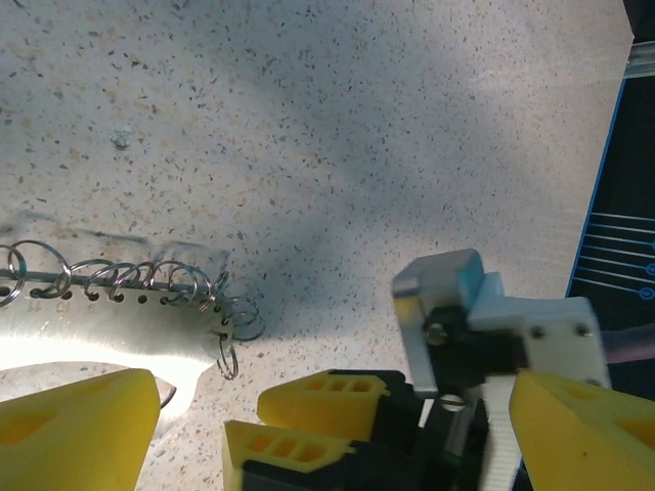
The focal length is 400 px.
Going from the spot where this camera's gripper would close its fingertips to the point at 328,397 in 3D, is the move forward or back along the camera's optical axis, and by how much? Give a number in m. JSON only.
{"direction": "forward", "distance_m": 0.080}

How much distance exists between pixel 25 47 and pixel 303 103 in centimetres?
12.6

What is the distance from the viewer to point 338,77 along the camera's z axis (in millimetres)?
237

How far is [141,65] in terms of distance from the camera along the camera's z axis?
16.6 cm

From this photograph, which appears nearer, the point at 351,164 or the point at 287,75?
the point at 287,75

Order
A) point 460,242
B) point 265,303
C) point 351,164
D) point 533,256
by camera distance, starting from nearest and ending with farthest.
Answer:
point 265,303
point 351,164
point 460,242
point 533,256

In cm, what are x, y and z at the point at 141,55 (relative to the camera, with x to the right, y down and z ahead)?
(-7.8, -7.9, 16.5)

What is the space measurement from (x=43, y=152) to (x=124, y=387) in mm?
114

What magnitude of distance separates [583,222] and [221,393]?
0.603m

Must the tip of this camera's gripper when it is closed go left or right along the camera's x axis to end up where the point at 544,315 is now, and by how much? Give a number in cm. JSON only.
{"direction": "right", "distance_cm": 4.9}

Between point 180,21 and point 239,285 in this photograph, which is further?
point 239,285

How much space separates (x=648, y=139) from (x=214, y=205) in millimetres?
712

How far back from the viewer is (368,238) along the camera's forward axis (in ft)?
0.919

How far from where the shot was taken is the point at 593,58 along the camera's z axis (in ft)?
1.678

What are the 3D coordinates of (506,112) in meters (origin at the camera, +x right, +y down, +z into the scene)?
(0.172, -0.128, 0.382)

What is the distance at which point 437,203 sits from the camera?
33.0cm

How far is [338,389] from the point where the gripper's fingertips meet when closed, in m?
0.097

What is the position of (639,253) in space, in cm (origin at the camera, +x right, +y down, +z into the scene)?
(46.9, 1.2, 59.3)

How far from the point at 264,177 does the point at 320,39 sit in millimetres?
86

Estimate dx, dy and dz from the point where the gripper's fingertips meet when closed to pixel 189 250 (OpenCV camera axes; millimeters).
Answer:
(-68, -32, 101)

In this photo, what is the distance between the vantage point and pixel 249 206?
212 mm

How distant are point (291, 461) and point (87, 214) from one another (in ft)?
0.410

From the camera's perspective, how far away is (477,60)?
1.095ft

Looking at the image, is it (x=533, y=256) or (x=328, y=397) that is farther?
(x=533, y=256)

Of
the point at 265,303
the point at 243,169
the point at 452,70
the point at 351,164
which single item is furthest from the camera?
the point at 452,70

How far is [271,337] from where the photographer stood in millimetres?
237

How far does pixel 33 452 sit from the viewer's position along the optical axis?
0.059m
